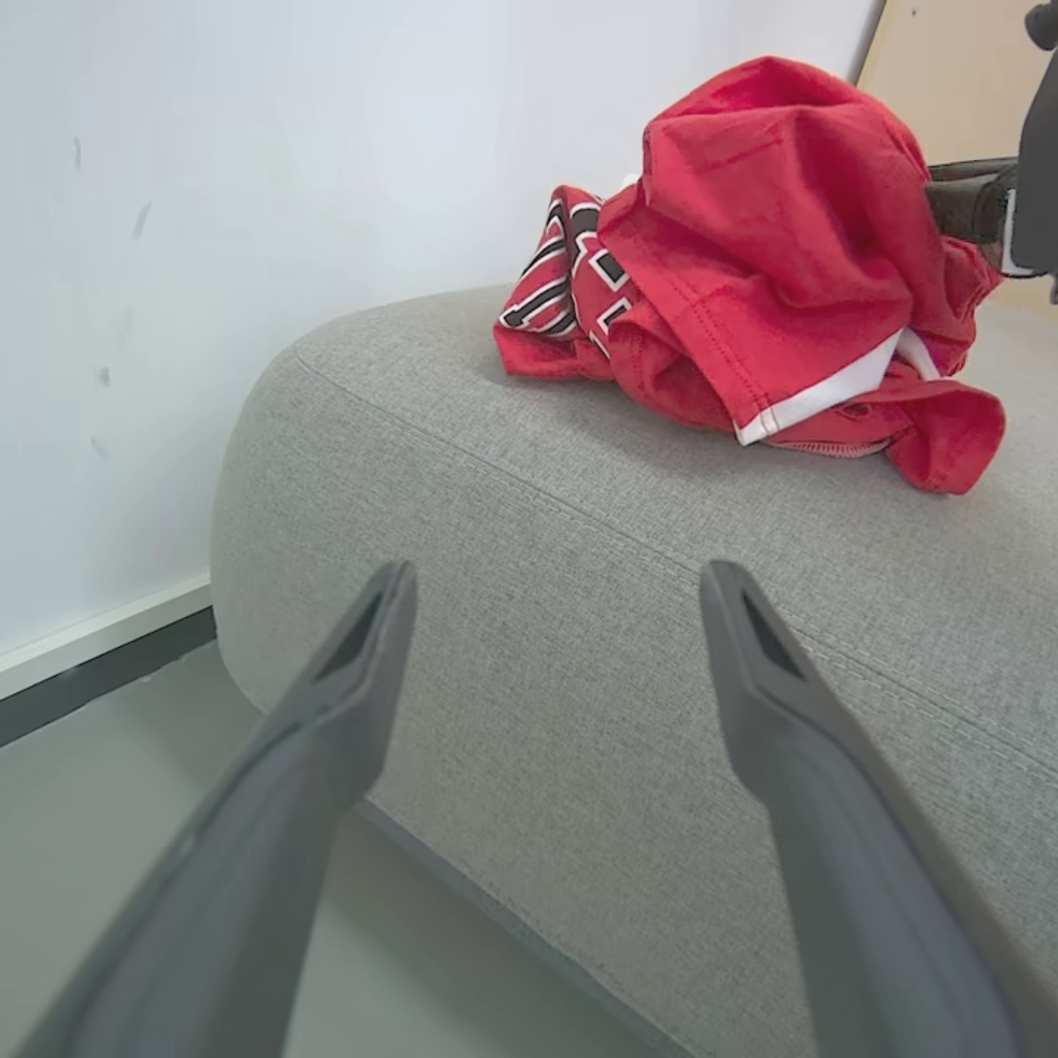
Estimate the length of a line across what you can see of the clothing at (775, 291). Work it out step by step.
Physical size ≈ 16.4 cm
Edge pixels: (733, 433), (839, 80)
Size in pixels = √((839 − 733)² + (433 − 80)²) = 369 px
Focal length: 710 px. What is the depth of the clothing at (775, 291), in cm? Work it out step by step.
Depth = focal length × physical size ÷ size in pixels = 710 × 16.4 ÷ 369 = 31.6 cm
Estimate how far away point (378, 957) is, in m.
0.438
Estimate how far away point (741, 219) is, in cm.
28.9
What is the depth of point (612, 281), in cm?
32.2
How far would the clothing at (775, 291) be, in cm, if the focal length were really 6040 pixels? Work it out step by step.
Depth = focal length × physical size ÷ size in pixels = 6040 × 16.4 ÷ 369 = 268.4 cm
